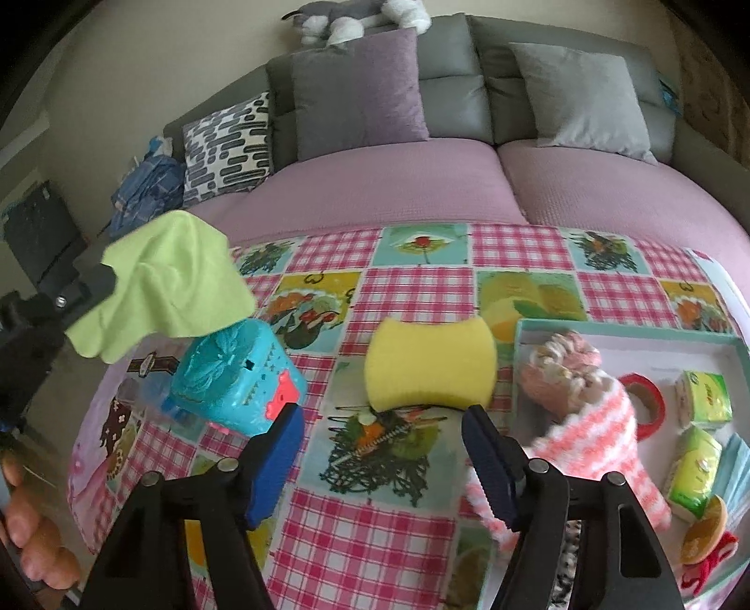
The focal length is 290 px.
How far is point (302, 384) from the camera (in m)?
0.239
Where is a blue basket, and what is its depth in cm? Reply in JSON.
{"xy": [239, 375], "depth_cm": 16.6}
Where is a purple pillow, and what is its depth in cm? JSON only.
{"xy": [361, 89], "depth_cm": 58.0}
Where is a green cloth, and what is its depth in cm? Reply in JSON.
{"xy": [164, 277], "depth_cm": 12.9}
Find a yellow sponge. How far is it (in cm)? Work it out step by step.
Pixel: (431, 361)
Edges: (364, 365), (497, 362)
Span in the image = sqrt((497 - 364)^2 + (365 - 362)^2) = 133 px
Physical span ≈ 9.9 cm
Distance from the camera = focal length * physical span / span in the image = 290 * 9.9 / 133 = 21.6 cm
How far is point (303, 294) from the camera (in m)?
0.337
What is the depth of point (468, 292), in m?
0.282
